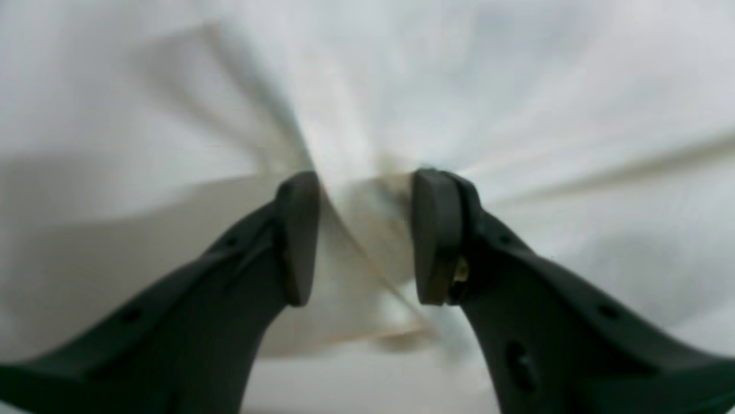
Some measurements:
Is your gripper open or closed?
Partly open
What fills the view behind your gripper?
Pale, wrinkled cloth
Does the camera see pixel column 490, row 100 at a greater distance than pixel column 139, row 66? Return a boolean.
False
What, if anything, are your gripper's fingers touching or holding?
Seemingly a fold of white fabric
